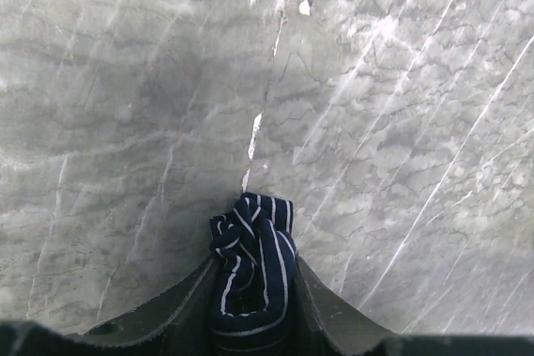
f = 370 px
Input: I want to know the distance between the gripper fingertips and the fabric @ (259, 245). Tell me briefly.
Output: Distance from the fingertips to the fabric @ (259, 245): 0.013 m.
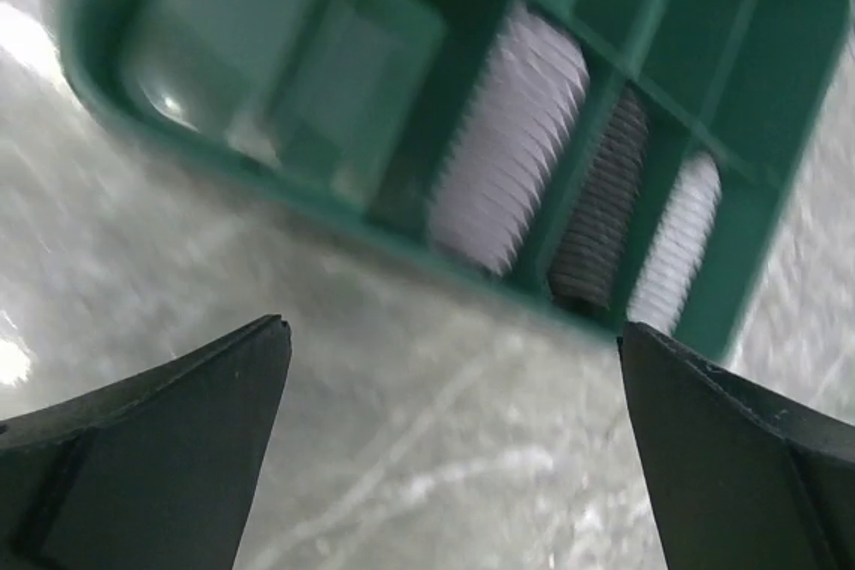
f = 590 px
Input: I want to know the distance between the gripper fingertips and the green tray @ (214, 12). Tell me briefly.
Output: Distance from the fingertips to the green tray @ (214, 12): 0.175 m.
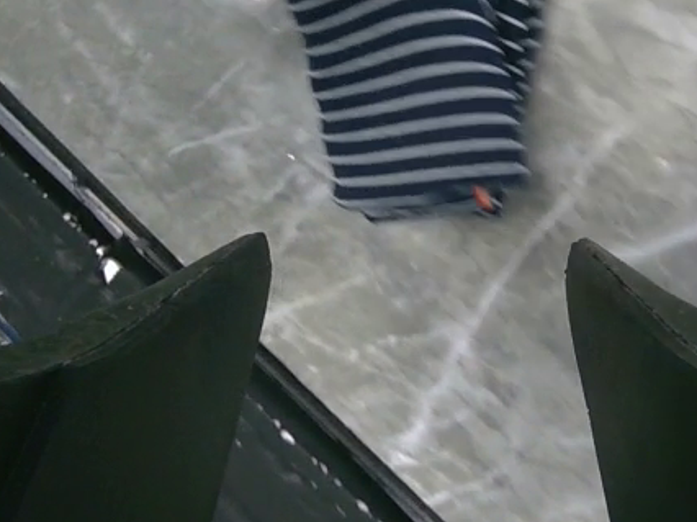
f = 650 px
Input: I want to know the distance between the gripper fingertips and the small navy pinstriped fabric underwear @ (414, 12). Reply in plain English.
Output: Distance from the fingertips to the small navy pinstriped fabric underwear @ (414, 12): 0.067 m.
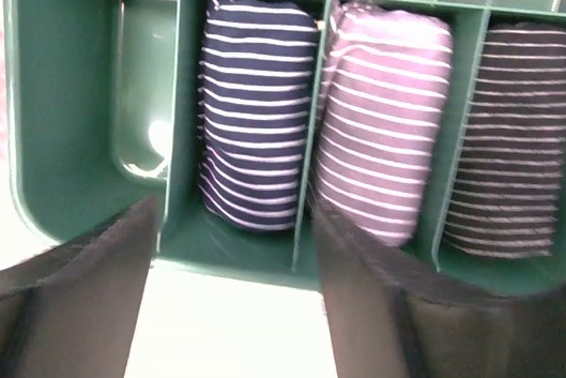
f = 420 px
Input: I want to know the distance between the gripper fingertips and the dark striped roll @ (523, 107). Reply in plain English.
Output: Distance from the fingertips to the dark striped roll @ (523, 107): 0.128 m.
